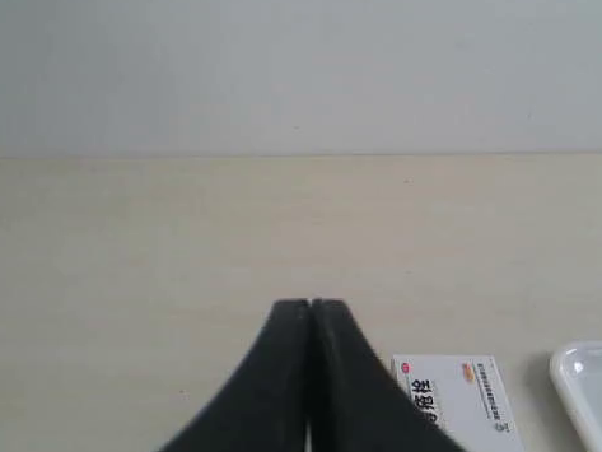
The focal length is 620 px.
Checking the medicine box at (463, 404) against the spot at (92, 340), the one with less depth is the medicine box at (463, 404).
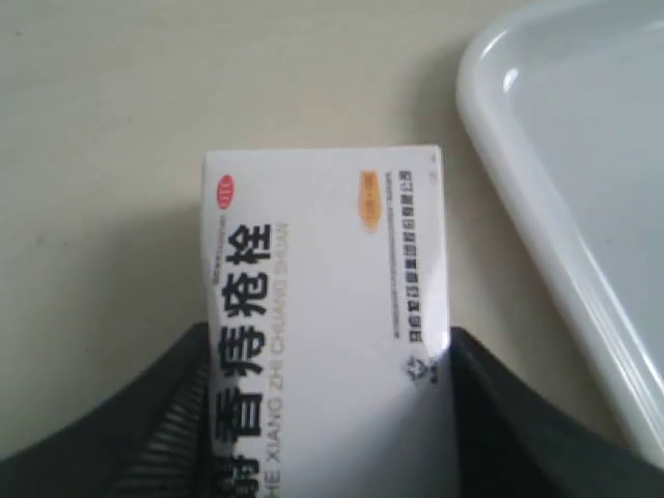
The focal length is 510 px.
Checking the box at (327, 312) against the spot at (655, 364), the one with less depth is the box at (327, 312).
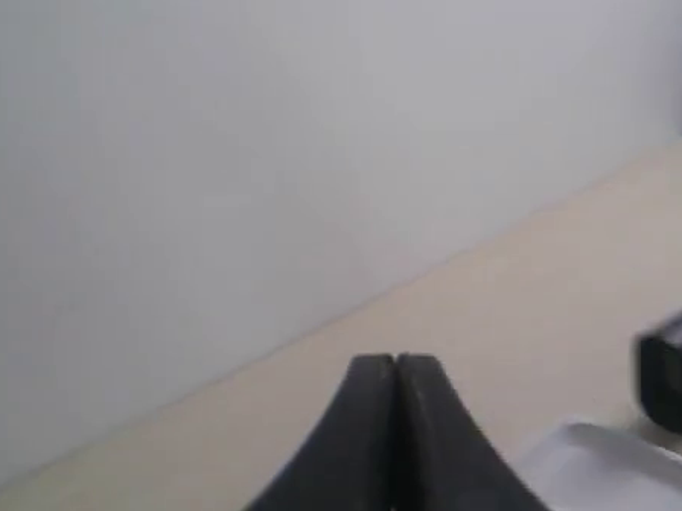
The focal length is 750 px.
Checking the spot at (658, 248) against the spot at (568, 510), the one with less depth is the spot at (568, 510).
